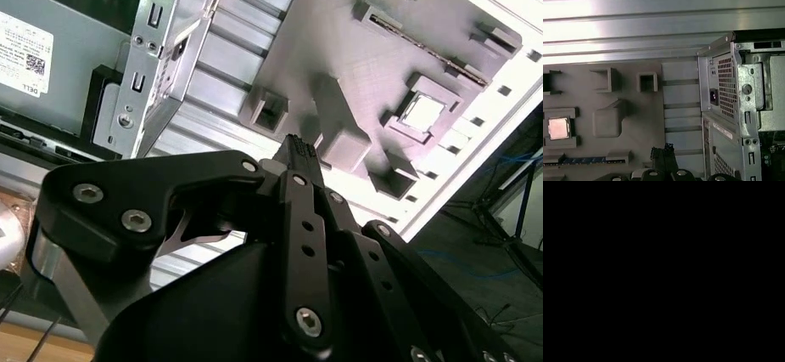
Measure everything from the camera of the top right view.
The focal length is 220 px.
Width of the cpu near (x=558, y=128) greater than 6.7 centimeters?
Nope
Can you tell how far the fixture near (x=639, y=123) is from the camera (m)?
0.373 meters
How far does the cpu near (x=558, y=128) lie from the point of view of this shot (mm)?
358 millimeters
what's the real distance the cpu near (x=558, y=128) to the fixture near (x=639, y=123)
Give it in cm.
13.1 centimeters
